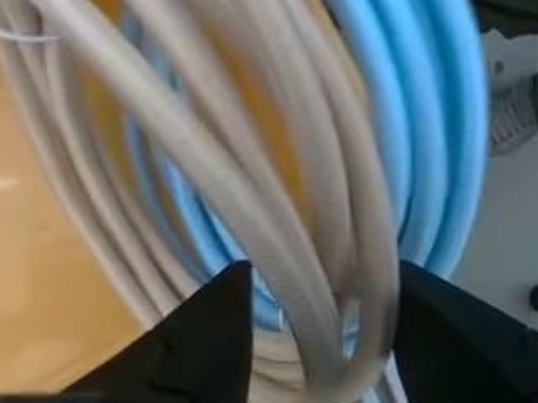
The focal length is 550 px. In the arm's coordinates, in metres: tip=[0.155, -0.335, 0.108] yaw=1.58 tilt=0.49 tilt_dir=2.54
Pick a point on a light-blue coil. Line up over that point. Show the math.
Light-blue coil: at (397, 94)
Spot straight below the gripper: (317, 278)
Offset right in the image ≈ 0.010 m
Offset up in the image ≈ 0.035 m
Image right, in the arm's axes = (cos(yaw), sin(yaw)) = (cos(1.58), sin(1.58)) = (-0.009, 1.000)
Image up, in the arm's axes = (-sin(yaw), cos(yaw)) = (-1.000, -0.009)
Move = offset right × image right + offset up × image up = 0.010 × (-0.009, 1.000) + 0.035 × (-1.000, -0.009) = (-0.035, 0.010) m
Goal = tip + move = (0.155, -0.335) + (-0.035, 0.010) = (0.120, -0.325) m
Length of the move = √((-0.035)² + 0.010²) = 0.036 m
Lined up to begin with (within 0.02 m)? 0.036 ≥ 0.02, so no
